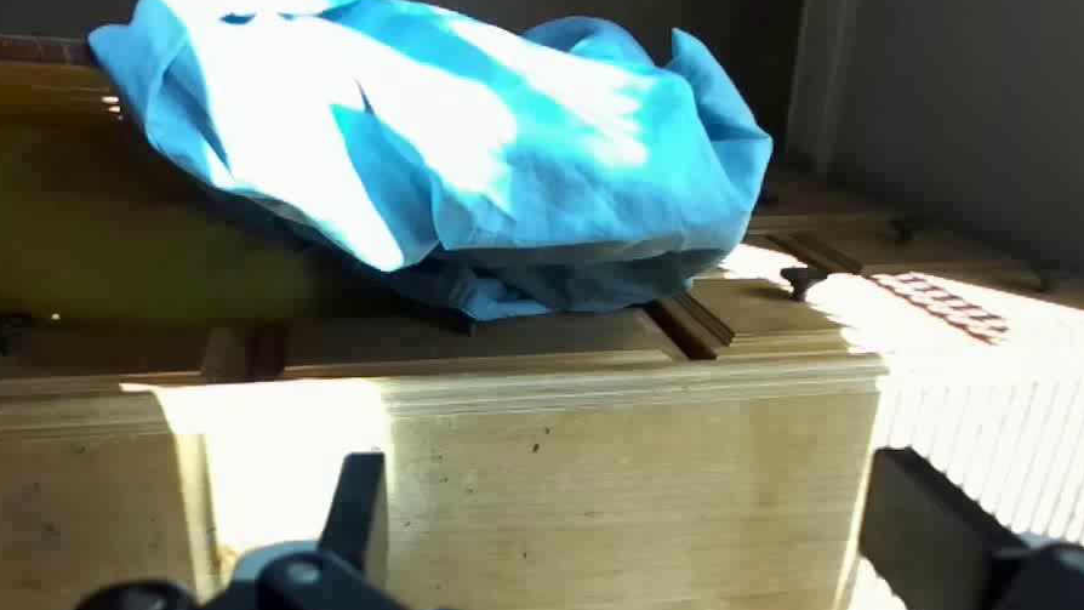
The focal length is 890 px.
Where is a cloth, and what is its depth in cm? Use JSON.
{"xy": [525, 167], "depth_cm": 36.2}
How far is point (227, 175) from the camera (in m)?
0.344
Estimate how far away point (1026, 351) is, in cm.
51.2
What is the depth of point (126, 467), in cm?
45.0
